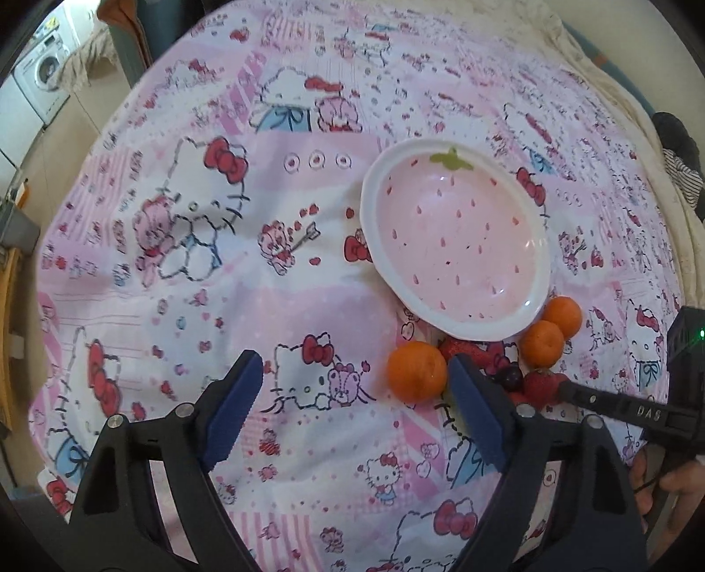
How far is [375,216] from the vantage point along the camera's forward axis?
206 mm

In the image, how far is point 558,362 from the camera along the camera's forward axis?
20.8cm

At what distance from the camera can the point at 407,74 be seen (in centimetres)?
29.0

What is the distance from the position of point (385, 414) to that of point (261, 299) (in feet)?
0.387

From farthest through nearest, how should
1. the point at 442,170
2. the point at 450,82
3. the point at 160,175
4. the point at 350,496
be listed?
1. the point at 450,82
2. the point at 442,170
3. the point at 160,175
4. the point at 350,496

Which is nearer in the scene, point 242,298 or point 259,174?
point 242,298

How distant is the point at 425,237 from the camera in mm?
231

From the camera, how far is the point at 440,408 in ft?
0.585

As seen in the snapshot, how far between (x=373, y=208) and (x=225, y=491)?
0.242m

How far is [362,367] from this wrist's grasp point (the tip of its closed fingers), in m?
0.059

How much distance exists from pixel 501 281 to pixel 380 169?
15.3 cm

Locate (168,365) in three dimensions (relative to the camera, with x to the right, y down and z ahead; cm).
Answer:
(-12.3, 5.5, 14.3)

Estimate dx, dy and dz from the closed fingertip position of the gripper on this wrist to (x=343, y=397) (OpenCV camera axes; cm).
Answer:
(-0.7, 4.3, 4.2)

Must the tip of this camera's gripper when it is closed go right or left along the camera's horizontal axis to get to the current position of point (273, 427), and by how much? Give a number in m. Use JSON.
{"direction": "left", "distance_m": 0.053}

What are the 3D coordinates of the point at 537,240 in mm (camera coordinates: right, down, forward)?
(190, -44, 233)

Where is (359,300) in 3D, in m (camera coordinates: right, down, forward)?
(0.003, 0.012, 0.189)

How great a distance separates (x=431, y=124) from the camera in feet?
0.841

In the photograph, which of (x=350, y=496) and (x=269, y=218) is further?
(x=269, y=218)

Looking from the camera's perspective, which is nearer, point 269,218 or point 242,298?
point 242,298

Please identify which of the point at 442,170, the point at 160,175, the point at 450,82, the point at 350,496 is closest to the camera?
the point at 350,496

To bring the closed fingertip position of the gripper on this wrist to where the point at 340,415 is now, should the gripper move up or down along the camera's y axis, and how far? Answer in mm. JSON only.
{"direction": "down", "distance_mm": 55}

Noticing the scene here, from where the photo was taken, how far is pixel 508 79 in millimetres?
331

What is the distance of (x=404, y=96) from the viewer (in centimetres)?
26.8

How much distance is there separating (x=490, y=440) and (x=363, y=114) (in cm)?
28.2

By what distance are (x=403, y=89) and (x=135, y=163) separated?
1.023 ft

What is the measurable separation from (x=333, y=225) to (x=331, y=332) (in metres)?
0.084

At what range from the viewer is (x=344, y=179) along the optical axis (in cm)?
21.7
